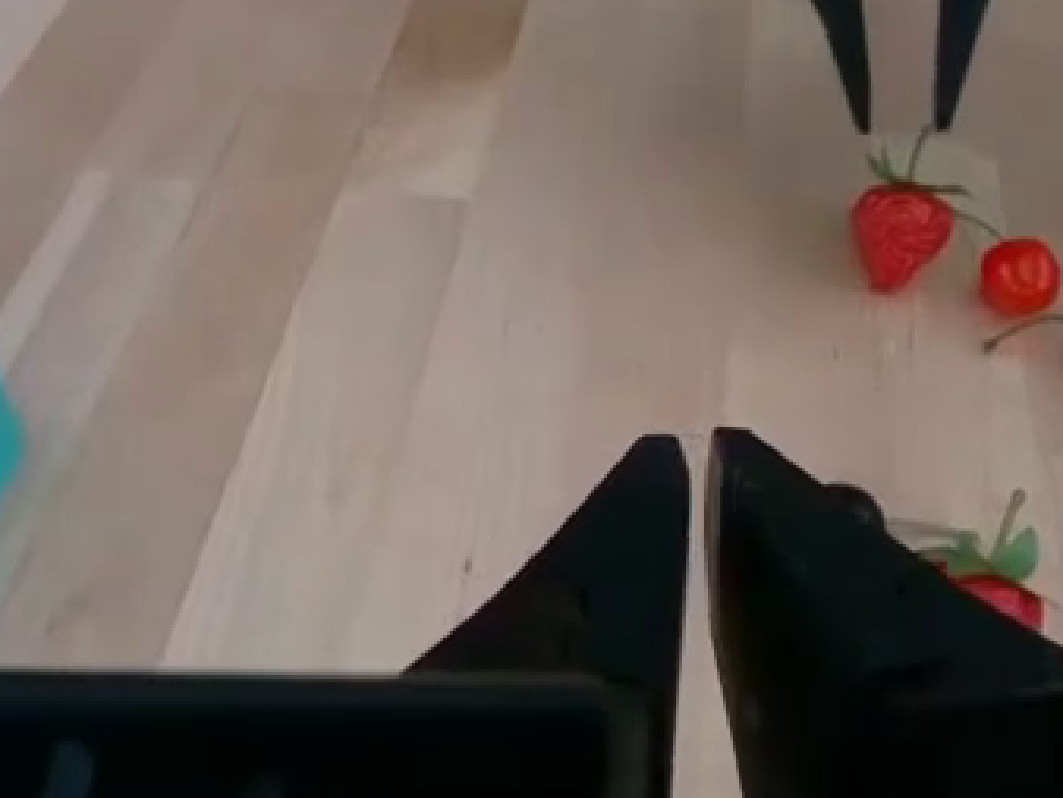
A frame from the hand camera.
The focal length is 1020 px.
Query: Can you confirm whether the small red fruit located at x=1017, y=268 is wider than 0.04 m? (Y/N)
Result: N
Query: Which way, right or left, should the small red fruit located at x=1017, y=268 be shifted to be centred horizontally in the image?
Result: left
